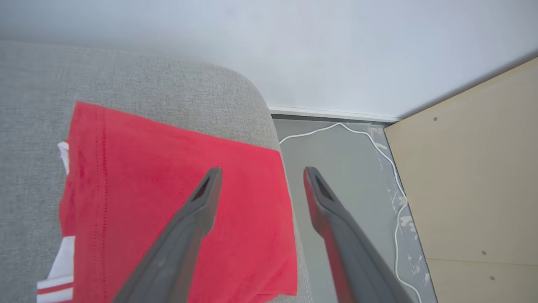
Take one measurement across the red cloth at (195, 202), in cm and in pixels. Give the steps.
Physical size ≈ 19.3 cm
Opposite edges: (61, 201), (290, 203)
Apparent size = √((290 - 61)² + (203 - 201)²) = 229 px
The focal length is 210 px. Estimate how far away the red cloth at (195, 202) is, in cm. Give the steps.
Distance from the camera = focal length × physical size / apparent size = 210 × 19.3 / 229 = 17.7 cm
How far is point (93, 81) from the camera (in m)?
0.184
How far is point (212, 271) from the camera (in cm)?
17.3
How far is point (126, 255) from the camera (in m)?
0.149
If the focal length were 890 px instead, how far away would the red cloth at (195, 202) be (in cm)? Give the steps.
Distance from the camera = focal length × physical size / apparent size = 890 × 19.3 / 229 = 75.0 cm
